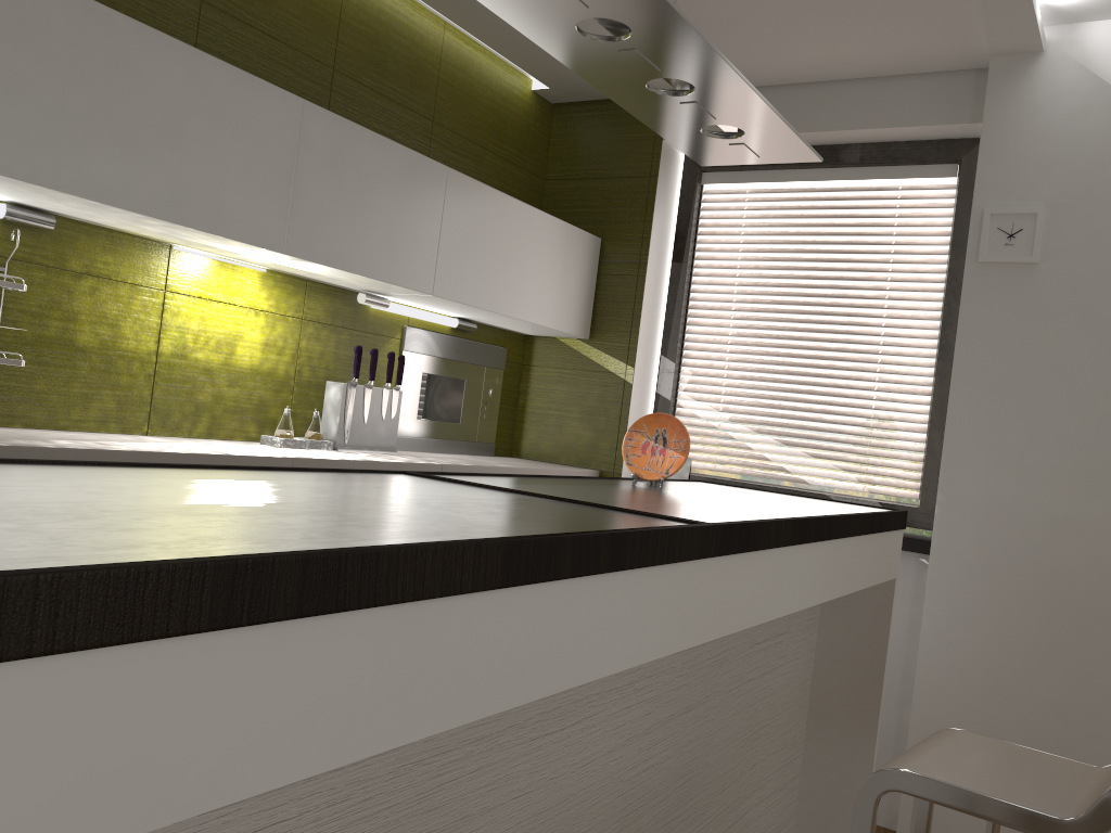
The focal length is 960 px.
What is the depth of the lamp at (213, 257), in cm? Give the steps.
Endpoints: (171, 246), (267, 270)
Real span ≈ 29.3 cm
Span in the image = √((267 − 171)² + (270 − 246)²) = 99 px
Distance from the camera = focal length × real span ÷ span in the image = 960 × 29.3 ÷ 99 = 284.1 cm
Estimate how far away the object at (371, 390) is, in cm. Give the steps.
Endpoints: (371, 349), (367, 424)
Real span ≈ 25.5 cm
Span in the image = √((371 − 367)² + (424 − 349)²) = 75 px
Distance from the camera = focal length × real span ÷ span in the image = 960 × 25.5 ÷ 75 = 326.4 cm
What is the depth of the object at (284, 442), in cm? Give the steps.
Endpoints: (260, 440), (307, 444)
Real span ≈ 14.8 cm
Span in the image = √((307 − 260)² + (444 − 440)²) = 47 px
Distance from the camera = focal length × real span ÷ span in the image = 960 × 14.8 ÷ 47 = 302.3 cm
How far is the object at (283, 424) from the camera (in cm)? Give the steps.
Endpoints: (288, 405), (288, 438)
Real span ≈ 10.2 cm
Span in the image = 438 − 405 = 33 px
Distance from the camera = focal length × real span ÷ span in the image = 960 × 10.2 ÷ 33 = 296.7 cm
